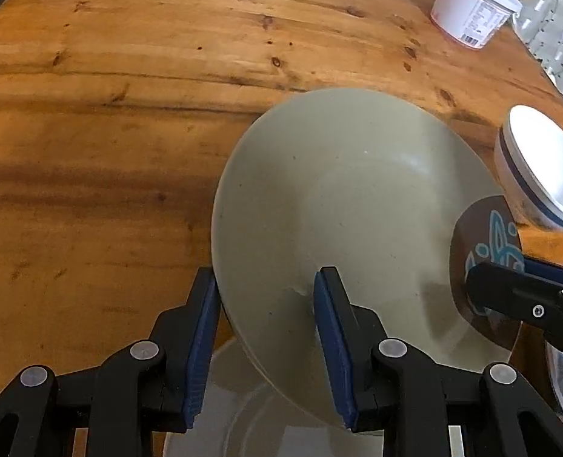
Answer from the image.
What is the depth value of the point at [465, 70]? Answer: 14.5in
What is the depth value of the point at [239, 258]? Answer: 4.8in
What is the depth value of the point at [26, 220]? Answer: 6.7in
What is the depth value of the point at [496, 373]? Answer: 2.7in
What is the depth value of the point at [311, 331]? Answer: 4.9in
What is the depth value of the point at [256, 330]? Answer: 4.5in
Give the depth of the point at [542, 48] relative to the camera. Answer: 28.8in
